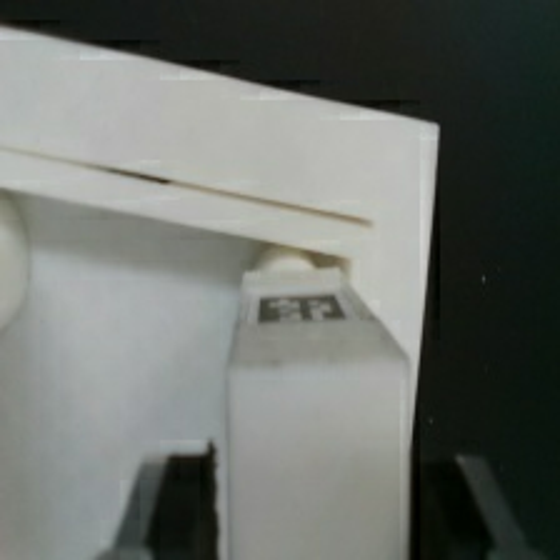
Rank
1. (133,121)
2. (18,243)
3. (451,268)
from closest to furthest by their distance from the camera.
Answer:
(133,121) < (18,243) < (451,268)

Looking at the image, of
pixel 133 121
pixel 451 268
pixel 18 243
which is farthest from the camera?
pixel 451 268

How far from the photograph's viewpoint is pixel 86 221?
15.3 centimetres

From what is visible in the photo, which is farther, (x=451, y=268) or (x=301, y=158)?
(x=451, y=268)

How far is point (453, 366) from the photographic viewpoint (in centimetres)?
17.4

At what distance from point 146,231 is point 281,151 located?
0.200 ft

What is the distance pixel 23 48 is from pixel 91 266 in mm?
50

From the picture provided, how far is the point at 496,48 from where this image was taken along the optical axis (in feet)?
0.531

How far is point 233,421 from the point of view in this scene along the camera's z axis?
2.46 inches

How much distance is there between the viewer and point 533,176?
0.553 feet

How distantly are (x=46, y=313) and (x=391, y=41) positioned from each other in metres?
0.149

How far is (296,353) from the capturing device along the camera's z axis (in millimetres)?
62

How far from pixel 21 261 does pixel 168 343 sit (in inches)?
2.21

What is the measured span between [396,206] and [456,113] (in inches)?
1.94

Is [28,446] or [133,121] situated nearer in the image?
[133,121]

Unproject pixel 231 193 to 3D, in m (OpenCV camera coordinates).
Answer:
(-0.018, -0.015, 0.131)

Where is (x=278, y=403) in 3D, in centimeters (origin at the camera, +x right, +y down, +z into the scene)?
(-0.1, 1.1, 6.0)

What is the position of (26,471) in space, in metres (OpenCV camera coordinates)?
(-0.104, 0.045, 0.160)

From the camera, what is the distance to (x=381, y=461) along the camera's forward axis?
0.060 m

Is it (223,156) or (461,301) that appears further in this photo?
(461,301)

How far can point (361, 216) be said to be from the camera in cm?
13.4

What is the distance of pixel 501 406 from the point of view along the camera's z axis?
0.584 feet

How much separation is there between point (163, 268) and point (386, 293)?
86mm
